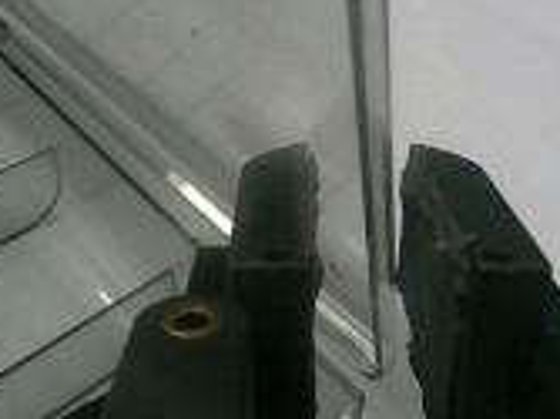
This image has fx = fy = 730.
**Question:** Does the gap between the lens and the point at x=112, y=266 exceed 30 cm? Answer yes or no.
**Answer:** no

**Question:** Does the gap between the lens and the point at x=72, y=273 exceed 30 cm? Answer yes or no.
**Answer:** no

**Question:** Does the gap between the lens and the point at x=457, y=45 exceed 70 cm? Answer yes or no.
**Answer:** no

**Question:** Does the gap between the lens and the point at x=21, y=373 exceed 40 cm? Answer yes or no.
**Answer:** no

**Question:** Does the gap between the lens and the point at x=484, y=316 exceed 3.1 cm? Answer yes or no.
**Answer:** yes

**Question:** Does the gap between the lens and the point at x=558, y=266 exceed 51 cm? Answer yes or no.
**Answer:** no

